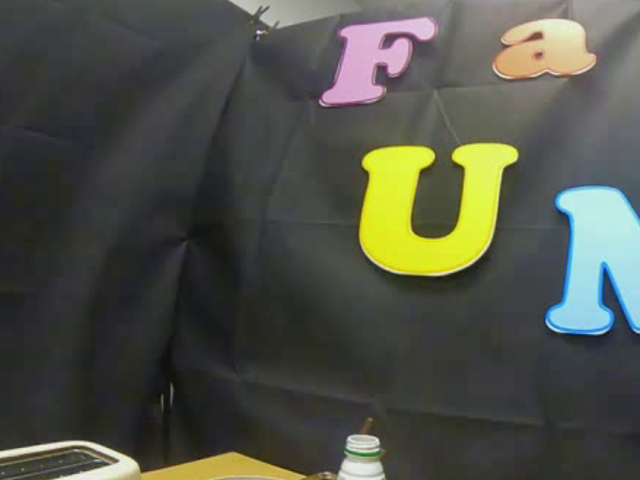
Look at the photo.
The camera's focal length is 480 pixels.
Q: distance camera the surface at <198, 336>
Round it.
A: Approximately 113 cm
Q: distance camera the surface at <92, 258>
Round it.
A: Approximately 104 cm
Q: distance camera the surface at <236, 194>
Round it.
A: Approximately 121 cm
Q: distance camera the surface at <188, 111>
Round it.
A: Approximately 126 cm
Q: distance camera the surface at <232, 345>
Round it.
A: Approximately 107 cm
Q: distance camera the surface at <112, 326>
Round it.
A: Approximately 105 cm
